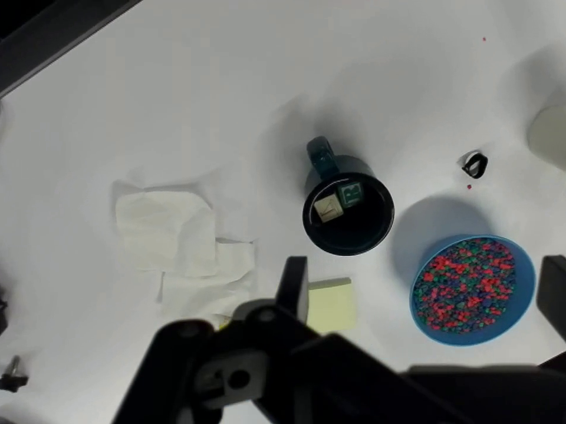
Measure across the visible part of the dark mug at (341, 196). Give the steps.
Actual span ≈ 9.6 cm
Edge pixels: (306, 194), (392, 200)
Span in pixels = √((392 − 306)² + (200 − 194)²) = 86 px
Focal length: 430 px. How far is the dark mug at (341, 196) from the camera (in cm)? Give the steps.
Distance = focal length × actual span ÷ span in pixels = 430 × 9.6 ÷ 86 = 48.0 cm
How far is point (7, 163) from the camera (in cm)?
51.5
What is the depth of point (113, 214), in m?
0.554
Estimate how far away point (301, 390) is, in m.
0.096
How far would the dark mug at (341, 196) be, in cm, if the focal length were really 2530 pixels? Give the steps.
Distance = focal length × actual span ÷ span in pixels = 2530 × 9.6 ÷ 86 = 282.4 cm
